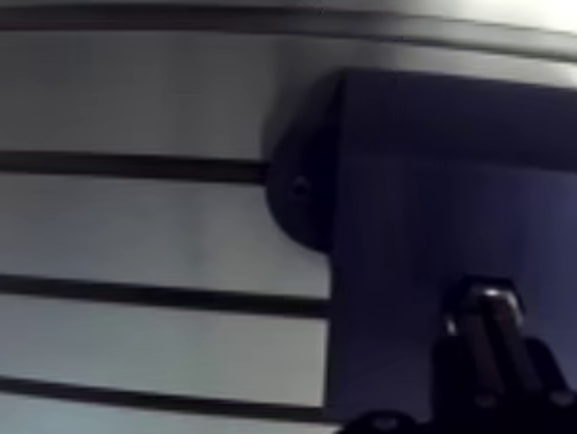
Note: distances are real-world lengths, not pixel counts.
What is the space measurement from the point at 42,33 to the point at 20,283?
0.322 feet

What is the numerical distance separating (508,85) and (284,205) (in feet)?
0.255

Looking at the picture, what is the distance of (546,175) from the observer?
16.3 cm

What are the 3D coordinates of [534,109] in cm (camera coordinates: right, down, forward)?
(6.6, -3.0, 20.1)

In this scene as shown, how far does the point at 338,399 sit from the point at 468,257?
52 mm

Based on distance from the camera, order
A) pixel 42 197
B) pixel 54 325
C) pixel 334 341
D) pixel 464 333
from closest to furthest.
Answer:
pixel 464 333 < pixel 334 341 < pixel 42 197 < pixel 54 325

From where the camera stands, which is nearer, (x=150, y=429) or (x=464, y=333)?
(x=464, y=333)

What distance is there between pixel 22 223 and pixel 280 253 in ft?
0.305

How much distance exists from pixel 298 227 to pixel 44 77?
0.096 metres

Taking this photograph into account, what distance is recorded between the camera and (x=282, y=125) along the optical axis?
0.238 metres

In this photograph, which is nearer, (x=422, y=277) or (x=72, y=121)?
(x=422, y=277)

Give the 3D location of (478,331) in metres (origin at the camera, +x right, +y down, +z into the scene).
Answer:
(0.041, 0.025, 0.163)

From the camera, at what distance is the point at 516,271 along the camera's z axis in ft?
0.571

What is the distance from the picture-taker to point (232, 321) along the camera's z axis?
273 millimetres

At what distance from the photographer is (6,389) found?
30.2cm

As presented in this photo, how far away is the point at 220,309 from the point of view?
27.3 centimetres

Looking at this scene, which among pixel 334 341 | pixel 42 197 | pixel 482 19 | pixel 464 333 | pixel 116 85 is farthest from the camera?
pixel 42 197

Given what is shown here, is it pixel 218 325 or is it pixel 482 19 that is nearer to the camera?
pixel 482 19

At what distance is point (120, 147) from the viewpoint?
9.69 inches

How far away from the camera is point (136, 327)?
10.97 inches

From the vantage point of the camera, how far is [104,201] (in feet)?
0.839

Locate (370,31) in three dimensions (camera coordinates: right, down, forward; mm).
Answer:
(24, -56, 225)
